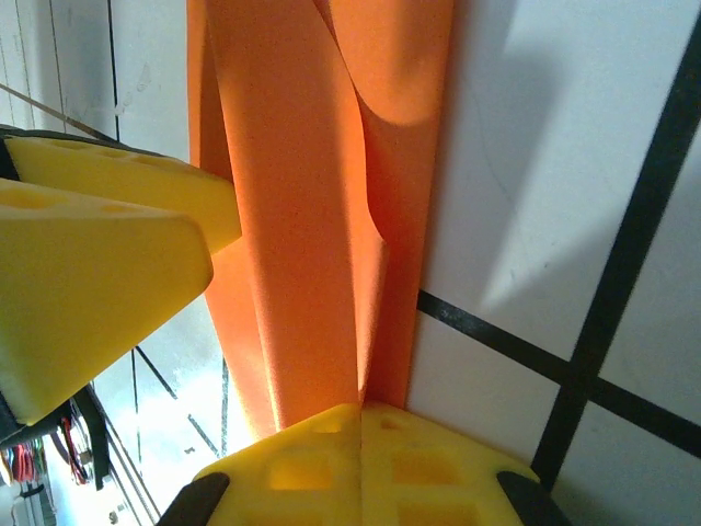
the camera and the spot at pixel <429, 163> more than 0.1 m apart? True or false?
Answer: False.
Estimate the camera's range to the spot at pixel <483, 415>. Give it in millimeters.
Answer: The spot at pixel <483, 415> sits about 74 mm away.
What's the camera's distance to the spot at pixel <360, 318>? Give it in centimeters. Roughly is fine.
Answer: The camera is 9 cm from the spot at pixel <360, 318>.
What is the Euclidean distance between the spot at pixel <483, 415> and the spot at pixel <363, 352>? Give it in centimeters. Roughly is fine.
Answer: I get 3 cm.
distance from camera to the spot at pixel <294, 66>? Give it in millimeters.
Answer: The depth is 86 mm.
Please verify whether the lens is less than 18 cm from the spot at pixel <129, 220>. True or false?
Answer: True.
